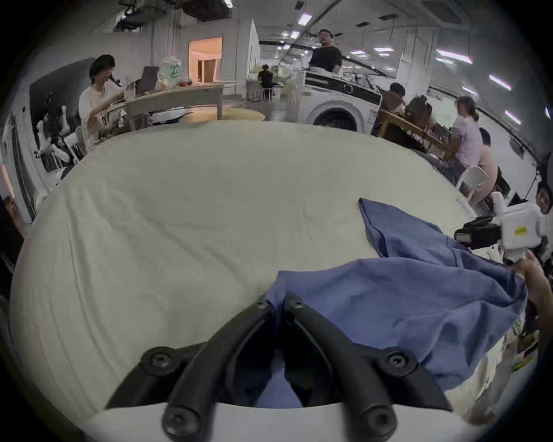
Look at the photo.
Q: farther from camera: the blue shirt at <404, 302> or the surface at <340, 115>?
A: I think the surface at <340, 115>.
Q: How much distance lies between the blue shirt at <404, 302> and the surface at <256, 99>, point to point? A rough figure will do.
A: Around 612 centimeters.
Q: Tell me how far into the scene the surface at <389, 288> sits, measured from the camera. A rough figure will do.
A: Somewhere near 15 centimeters.
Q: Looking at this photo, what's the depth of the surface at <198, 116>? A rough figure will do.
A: I'd estimate 117 centimeters.
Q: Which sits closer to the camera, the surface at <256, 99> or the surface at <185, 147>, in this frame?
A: The surface at <185, 147> is closer.
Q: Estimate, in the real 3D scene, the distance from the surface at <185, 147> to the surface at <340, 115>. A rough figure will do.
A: 104 centimeters or so.
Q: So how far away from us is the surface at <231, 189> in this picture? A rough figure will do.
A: The depth is 27 centimeters.
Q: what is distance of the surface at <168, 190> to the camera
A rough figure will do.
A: The surface at <168, 190> sits about 26 centimeters away.
